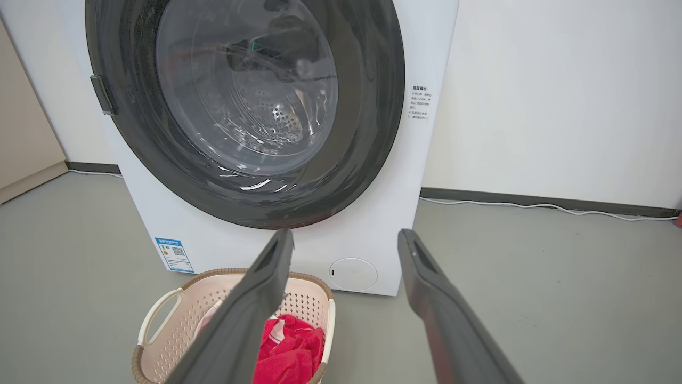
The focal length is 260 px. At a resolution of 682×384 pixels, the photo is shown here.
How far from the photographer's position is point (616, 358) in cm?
49.3

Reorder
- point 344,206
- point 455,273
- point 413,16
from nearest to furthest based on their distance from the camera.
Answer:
1. point 413,16
2. point 344,206
3. point 455,273

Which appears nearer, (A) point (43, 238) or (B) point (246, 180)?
(B) point (246, 180)

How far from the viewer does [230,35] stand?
381 mm

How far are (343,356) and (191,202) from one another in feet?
1.420

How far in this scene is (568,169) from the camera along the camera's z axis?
34.80 inches

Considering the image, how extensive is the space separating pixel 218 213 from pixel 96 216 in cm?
87.5

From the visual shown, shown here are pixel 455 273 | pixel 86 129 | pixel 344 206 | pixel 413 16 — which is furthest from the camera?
pixel 86 129

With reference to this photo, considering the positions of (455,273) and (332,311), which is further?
(455,273)

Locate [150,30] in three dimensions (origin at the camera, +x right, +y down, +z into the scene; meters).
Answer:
(-0.291, -0.280, 0.388)

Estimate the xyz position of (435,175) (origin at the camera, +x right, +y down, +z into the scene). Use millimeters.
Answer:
(357, -144, 992)

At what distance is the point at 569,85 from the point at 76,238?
1.682 metres

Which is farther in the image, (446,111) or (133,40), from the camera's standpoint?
(446,111)

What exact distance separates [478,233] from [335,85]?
0.718 m

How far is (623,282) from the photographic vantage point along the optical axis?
65.6 cm

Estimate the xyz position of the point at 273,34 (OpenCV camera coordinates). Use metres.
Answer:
(-0.096, -0.258, 0.373)

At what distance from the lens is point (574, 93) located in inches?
29.98

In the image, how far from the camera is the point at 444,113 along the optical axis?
2.856 ft

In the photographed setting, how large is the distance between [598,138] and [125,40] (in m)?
1.232

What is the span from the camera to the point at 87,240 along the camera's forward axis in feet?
2.894

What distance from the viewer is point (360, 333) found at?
0.579 meters

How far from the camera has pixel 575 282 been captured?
67.0 cm

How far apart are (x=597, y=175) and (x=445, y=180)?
504 millimetres
